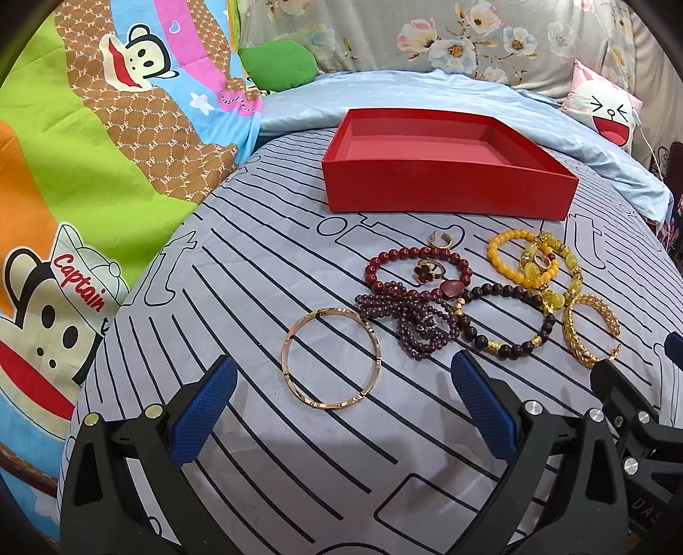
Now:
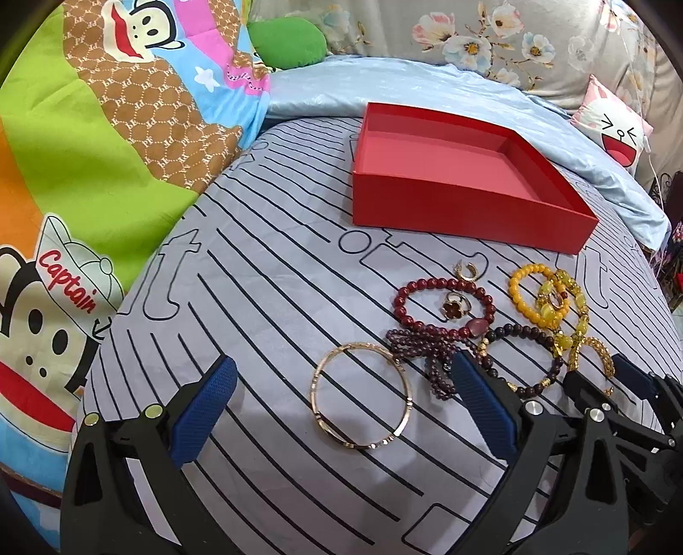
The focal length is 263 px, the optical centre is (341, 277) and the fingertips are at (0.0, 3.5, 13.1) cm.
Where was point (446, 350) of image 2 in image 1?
[417, 310]
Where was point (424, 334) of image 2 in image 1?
[394, 296]
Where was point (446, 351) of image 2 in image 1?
[417, 311]
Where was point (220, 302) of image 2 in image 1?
[210, 285]
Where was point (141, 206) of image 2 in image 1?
[145, 217]
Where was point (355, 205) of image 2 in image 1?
[329, 192]
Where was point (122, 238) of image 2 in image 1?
[129, 244]
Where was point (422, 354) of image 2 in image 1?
[393, 315]
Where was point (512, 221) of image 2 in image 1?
[485, 190]
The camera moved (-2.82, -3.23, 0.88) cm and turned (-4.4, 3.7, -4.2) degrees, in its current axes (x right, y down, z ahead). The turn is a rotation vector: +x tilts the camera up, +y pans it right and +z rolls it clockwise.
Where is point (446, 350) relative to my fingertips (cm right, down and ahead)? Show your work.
Same point in image 1: (417, 310)
Lens distortion: too large to triangulate
Estimated depth ~ 13.7 cm
Right of the camera ~ 5.9 cm
Down from the camera ~ 4.1 cm
From the fingertips = (right, down, depth) - fingertips = (5.9, 4.1, 13.7) - (0.0, 3.5, 13.1) = (5.9, 0.6, 0.6) cm
Would the fingertips close on that exact spot? no
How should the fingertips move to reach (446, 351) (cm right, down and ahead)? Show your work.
Same point in image 1: (417, 311)
Lens distortion: too large to triangulate
Estimated depth ~ 13.7 cm
Right of the camera ~ 6.0 cm
Down from the camera ~ 4.2 cm
From the fingertips = (right, down, depth) - fingertips = (6.0, 4.2, 13.7) - (0.0, 3.5, 13.1) = (6.0, 0.7, 0.6) cm
Would the fingertips close on that exact spot? no
